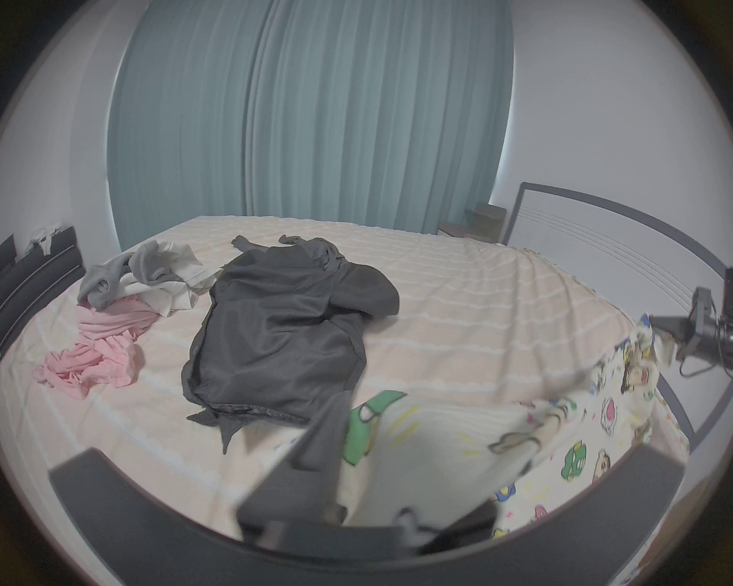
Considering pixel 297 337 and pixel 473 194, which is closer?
pixel 297 337

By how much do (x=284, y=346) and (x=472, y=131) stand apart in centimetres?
168.0

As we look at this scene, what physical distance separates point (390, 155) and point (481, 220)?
77.8 cm

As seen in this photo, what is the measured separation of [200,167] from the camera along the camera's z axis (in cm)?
97.0

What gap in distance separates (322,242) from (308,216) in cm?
90.4

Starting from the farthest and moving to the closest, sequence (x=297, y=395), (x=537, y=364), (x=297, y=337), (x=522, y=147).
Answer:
(x=522, y=147)
(x=537, y=364)
(x=297, y=337)
(x=297, y=395)

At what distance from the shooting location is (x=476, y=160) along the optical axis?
114.6 cm

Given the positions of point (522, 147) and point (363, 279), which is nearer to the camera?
point (363, 279)

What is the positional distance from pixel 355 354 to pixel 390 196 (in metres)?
1.254

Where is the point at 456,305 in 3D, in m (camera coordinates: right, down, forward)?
(0.207, 0.028, 0.428)

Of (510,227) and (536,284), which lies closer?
(536,284)

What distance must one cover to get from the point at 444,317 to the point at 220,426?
39.0cm

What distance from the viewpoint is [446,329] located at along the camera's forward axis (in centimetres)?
34.9

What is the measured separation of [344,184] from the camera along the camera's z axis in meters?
1.172

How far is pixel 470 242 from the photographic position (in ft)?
2.975

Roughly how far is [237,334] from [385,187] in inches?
51.09

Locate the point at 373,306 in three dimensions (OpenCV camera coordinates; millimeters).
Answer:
(12, 18, 277)

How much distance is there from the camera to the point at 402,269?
575mm

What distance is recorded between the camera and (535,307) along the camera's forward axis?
1.387 ft

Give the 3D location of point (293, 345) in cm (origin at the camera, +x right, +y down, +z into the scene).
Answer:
(-6.9, 4.9, 17.7)

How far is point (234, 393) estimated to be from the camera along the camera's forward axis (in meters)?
0.136

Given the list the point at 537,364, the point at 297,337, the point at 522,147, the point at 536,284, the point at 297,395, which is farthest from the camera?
the point at 522,147

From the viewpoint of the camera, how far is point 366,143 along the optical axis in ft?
3.405
